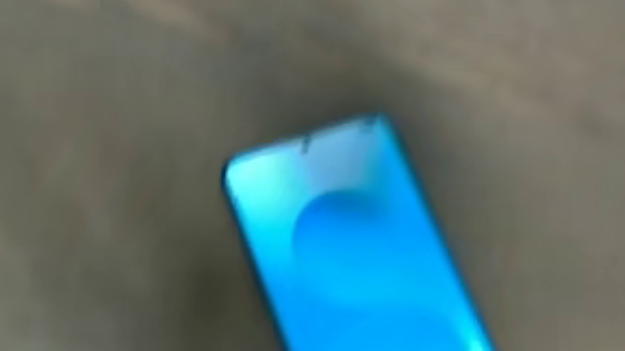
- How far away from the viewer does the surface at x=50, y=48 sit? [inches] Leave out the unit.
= 11.8
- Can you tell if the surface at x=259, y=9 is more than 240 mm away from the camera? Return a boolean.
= true
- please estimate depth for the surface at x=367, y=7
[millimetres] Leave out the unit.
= 330
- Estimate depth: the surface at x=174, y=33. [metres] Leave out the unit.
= 0.311
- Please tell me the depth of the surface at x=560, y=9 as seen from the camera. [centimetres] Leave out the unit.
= 34.4
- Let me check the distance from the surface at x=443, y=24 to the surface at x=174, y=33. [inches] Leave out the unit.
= 4.8
